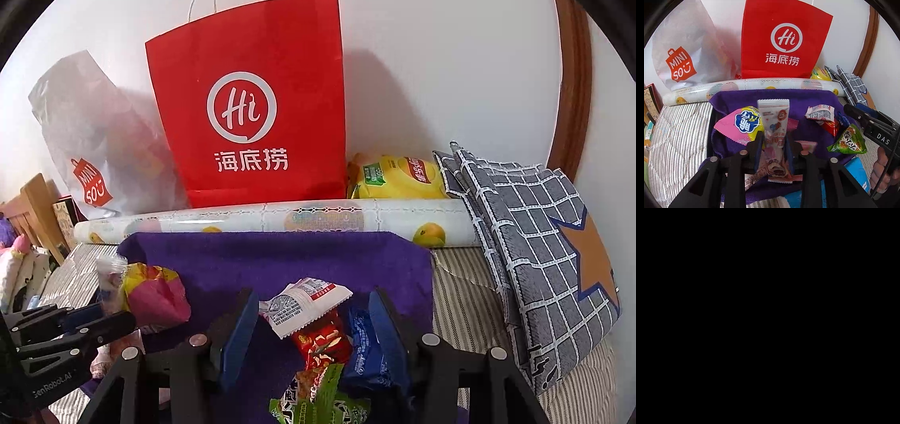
The distance between the lens and pixel x=754, y=70 is 10.2 in.
The distance between the lens and pixel x=753, y=58 is 9.0 in.
The distance between the lens and the pink-and-yellow packet seen at x=740, y=125 is 5.2 in.
The distance between the lens and the purple towel seen at x=812, y=99 is 10.7 in.
The distance between the lens and pixel x=804, y=144 is 5.4 in.
The distance between the lens and pixel x=786, y=104 is 4.4 in.
Between pixel x=699, y=59 and the long white packet seen at x=774, y=121, the one that comes first in depth is the long white packet seen at x=774, y=121.
In camera coordinates, pixel x=749, y=34 has a depth of 7.0 in.
